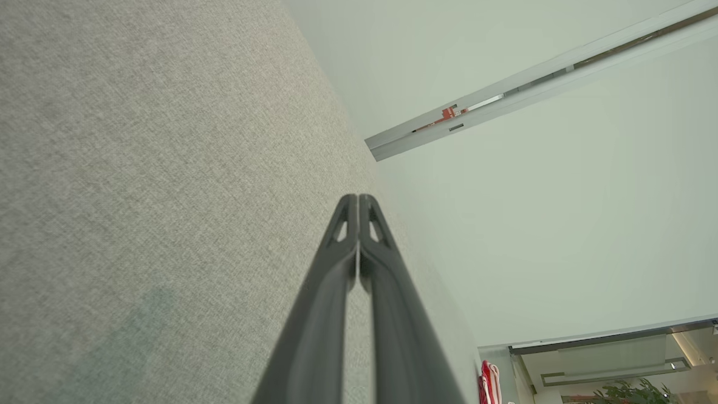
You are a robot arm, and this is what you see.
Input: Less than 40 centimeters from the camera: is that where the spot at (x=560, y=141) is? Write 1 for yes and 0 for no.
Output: 0
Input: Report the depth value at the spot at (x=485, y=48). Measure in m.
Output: 0.613 meters
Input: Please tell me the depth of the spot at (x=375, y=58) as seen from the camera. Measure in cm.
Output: 66.3 centimeters
